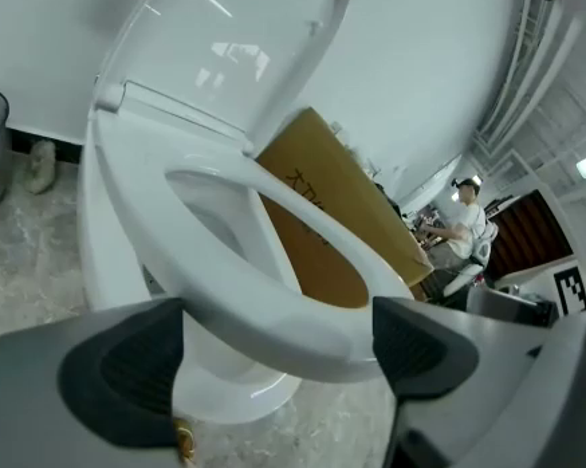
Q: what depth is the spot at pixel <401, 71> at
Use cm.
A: 80cm.
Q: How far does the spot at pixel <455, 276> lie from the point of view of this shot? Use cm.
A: Its depth is about 252cm.
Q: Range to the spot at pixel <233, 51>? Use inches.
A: I'd say 11in.
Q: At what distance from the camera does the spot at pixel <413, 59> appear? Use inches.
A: Its depth is about 29in.
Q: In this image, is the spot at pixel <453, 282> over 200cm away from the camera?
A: Yes
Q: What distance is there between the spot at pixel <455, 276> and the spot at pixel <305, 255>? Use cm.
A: Straight line: 292cm.
